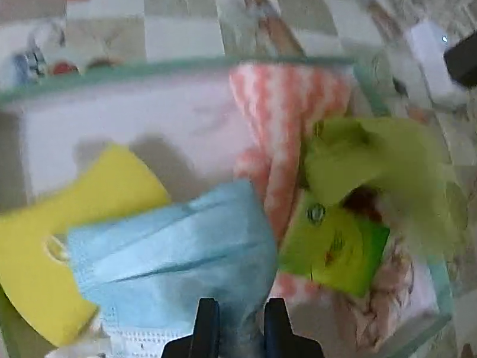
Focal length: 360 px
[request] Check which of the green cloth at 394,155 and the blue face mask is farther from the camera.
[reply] The green cloth
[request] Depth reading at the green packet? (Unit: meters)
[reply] 0.208 meters
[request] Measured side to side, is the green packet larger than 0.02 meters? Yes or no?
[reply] Yes
